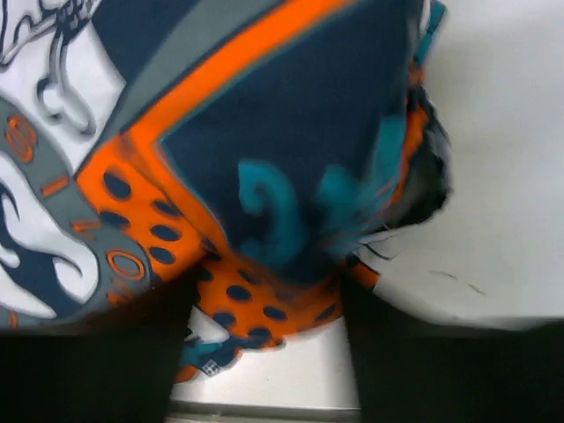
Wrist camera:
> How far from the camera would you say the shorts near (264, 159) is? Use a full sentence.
The distance between the lens and the shorts near (264, 159) is 96 mm.
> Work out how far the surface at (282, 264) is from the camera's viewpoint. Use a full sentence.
The range from the camera to the surface at (282, 264) is 113 mm.
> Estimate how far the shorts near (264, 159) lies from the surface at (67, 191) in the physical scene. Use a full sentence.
A string stretched from the surface at (67, 191) to the shorts near (264, 159) would measure 96 mm.
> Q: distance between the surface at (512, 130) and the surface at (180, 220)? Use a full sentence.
Measured in 3D, the distance from the surface at (512, 130) to the surface at (180, 220) is 146 mm.
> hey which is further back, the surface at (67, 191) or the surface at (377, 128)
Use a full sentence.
Checking the surface at (67, 191) against the surface at (377, 128), the farther from the camera turns out to be the surface at (67, 191).
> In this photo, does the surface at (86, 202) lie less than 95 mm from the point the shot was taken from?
No
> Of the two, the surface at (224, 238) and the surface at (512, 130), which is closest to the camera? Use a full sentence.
Between the surface at (224, 238) and the surface at (512, 130), the one more in the foreground is the surface at (224, 238).
